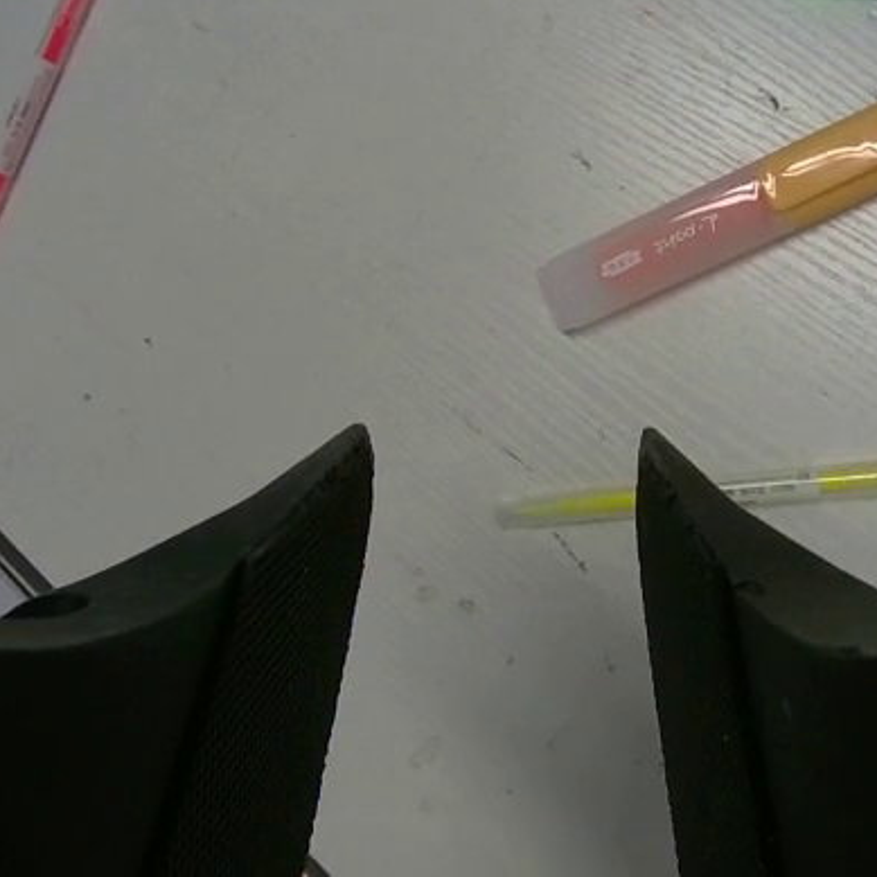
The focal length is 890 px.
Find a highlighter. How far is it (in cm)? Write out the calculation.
Position in the image: (866, 154)
Opposite edges: (715, 184), (747, 253)
Apparent span = √((747 − 715)² + (253 − 184)²) = 76 px
Real span ≈ 2.3 cm
Distance = focal length × real span / apparent span = 890 × 2.3 / 76 = 26.9 cm
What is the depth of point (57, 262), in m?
0.35
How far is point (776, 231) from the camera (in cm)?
25.8
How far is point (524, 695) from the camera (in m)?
0.28
